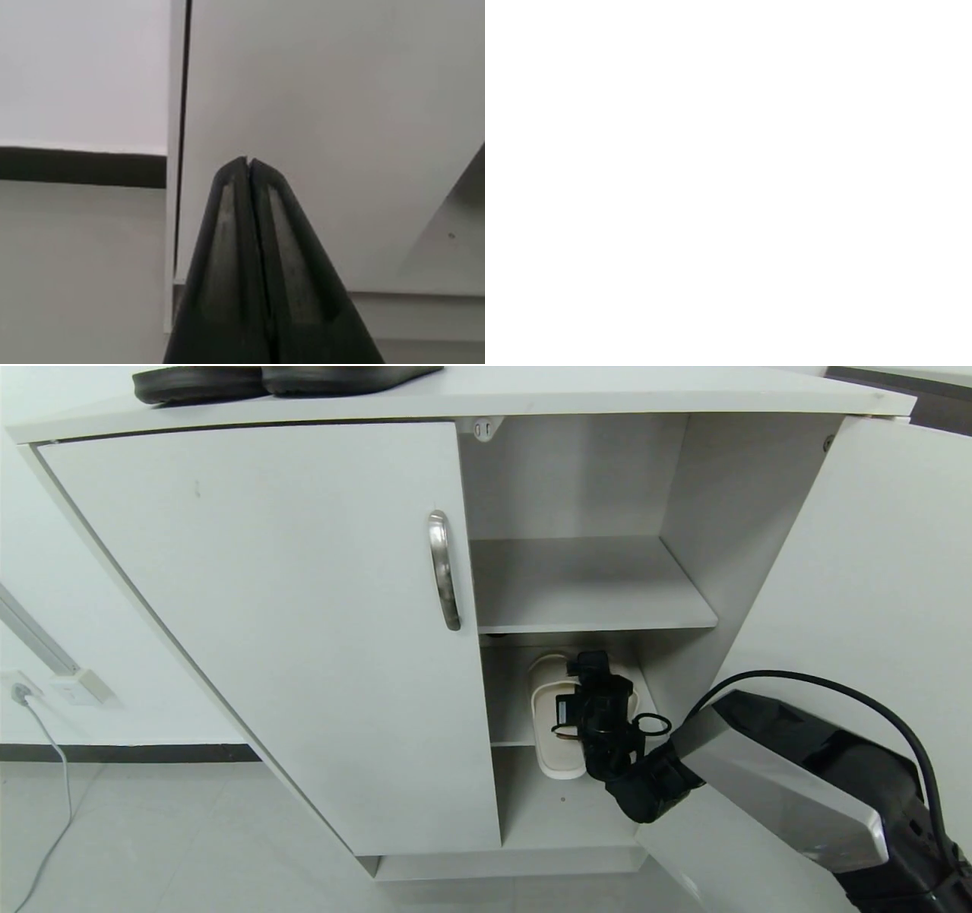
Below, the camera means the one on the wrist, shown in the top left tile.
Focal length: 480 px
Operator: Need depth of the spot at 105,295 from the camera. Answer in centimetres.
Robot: 59.2
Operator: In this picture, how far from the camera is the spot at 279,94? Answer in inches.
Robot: 12.4
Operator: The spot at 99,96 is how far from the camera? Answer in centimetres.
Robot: 60.0
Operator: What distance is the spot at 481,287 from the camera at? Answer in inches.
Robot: 21.0
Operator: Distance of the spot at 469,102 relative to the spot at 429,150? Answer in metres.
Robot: 0.046
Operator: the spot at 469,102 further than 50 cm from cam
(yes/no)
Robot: No.
